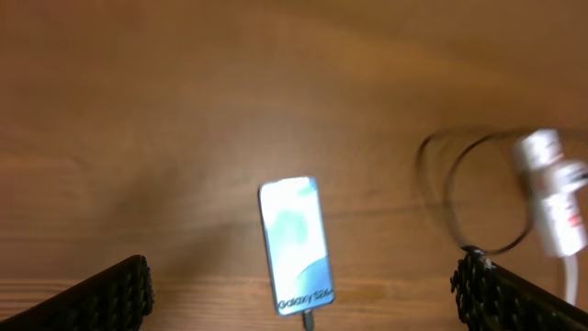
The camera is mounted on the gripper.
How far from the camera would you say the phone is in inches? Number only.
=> 14.4
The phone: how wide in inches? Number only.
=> 2.9
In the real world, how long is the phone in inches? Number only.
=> 6.3
